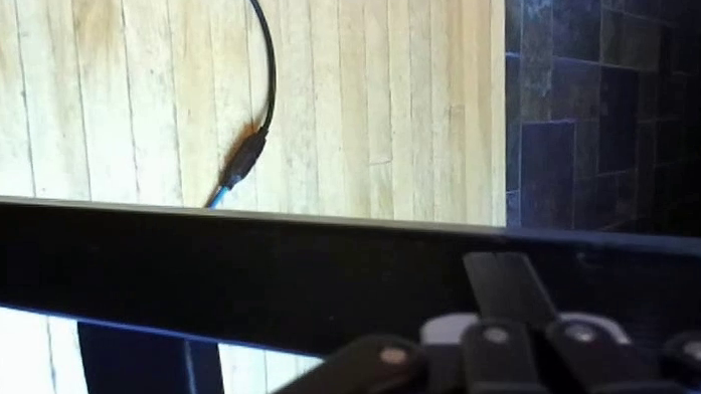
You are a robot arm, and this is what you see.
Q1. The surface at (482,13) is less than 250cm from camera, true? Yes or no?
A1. yes

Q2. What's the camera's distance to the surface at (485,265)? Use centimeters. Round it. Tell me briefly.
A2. The surface at (485,265) has a depth from the camera of 16cm.

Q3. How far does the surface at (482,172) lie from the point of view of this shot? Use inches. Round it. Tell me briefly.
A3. The camera sees the surface at (482,172) at a depth of 60in.

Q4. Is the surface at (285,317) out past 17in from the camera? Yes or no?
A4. no

